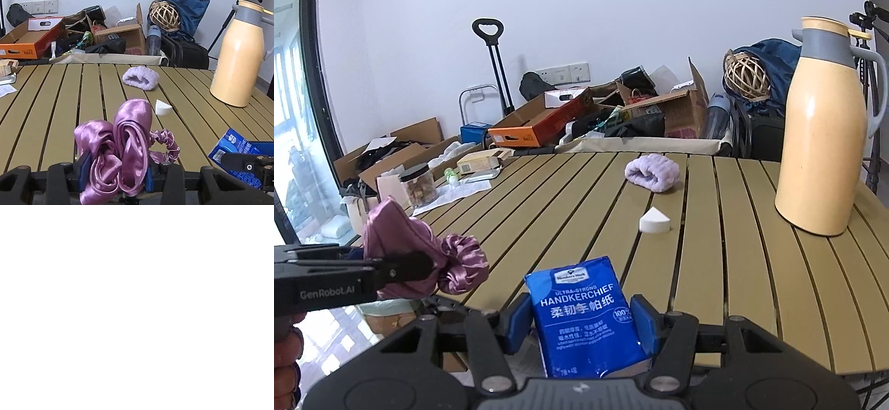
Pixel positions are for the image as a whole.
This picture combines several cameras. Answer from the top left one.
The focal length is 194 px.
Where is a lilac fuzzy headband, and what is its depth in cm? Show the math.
Location: (140, 77)
Opposite edges: (125, 72), (158, 82)
Span in pixels = sqrt((158 - 125)^2 + (82 - 72)^2) = 34 px
Real span ≈ 9.9 cm
Distance from the camera = focal length * real span / span in pixels = 194 * 9.9 / 34 = 56.5 cm
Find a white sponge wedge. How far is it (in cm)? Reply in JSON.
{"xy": [163, 107], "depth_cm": 44.7}
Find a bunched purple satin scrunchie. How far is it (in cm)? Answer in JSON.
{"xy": [123, 144], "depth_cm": 12.9}
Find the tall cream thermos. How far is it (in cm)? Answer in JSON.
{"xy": [244, 57], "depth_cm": 43.7}
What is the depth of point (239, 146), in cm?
18.3
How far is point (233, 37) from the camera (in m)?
0.443
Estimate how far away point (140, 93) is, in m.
0.534
